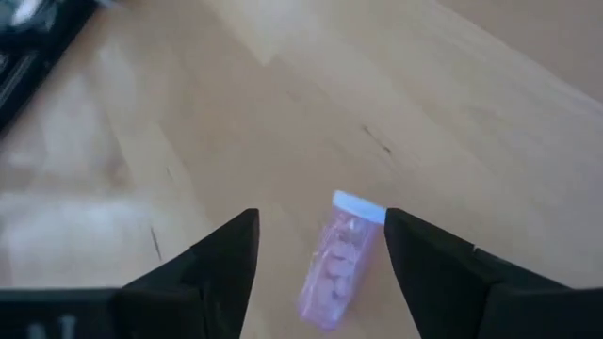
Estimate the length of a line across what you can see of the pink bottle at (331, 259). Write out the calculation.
Physical span ≈ 2.8 cm
Endpoints: (313, 253), (363, 270)
Span in pixels = √((363 − 313)² + (270 − 253)²) = 53 px
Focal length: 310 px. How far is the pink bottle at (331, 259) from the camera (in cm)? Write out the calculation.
Distance = focal length × physical span ÷ span in pixels = 310 × 2.8 ÷ 53 = 16.4 cm
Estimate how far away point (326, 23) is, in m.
0.19
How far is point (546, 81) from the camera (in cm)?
13.1
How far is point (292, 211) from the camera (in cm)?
17.7
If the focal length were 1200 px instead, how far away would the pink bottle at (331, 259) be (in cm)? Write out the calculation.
Distance = focal length × physical span ÷ span in pixels = 1200 × 2.8 ÷ 53 = 63.4 cm
